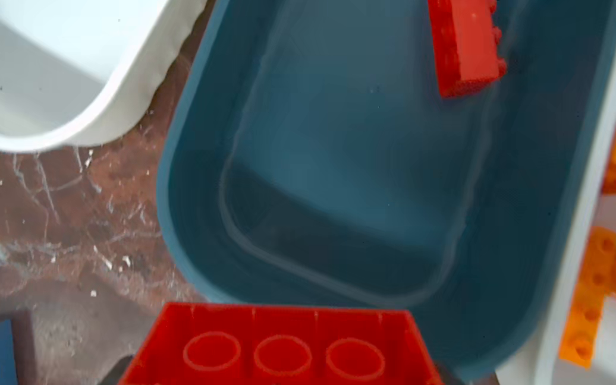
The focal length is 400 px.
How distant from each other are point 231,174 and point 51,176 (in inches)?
4.33

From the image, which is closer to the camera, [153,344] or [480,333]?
[153,344]

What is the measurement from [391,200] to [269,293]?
0.084 meters

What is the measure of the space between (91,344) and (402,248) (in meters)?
0.181

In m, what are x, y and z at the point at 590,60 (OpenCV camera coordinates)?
(0.119, -0.053, 0.176)

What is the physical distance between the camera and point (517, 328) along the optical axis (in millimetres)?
167

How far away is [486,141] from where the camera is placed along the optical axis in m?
0.229

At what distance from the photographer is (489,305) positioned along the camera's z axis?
0.183m

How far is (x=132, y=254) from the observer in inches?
9.05

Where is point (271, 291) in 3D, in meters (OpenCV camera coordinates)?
(-0.019, 0.044, 0.199)

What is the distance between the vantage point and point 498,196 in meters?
0.210

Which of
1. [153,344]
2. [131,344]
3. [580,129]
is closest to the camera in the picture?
[153,344]

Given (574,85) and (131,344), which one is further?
(131,344)

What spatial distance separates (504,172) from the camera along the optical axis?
21.3 cm

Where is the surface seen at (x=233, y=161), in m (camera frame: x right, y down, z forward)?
(-0.044, -0.017, 0.228)

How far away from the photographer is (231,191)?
8.95 inches

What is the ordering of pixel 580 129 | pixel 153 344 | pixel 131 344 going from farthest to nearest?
pixel 131 344, pixel 580 129, pixel 153 344

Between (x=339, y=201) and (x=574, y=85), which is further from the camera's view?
(x=339, y=201)

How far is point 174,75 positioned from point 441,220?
174 millimetres

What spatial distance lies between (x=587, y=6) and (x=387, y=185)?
12.0cm

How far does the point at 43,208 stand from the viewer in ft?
0.752

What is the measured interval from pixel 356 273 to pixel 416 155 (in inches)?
2.77

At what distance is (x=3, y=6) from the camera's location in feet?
0.755
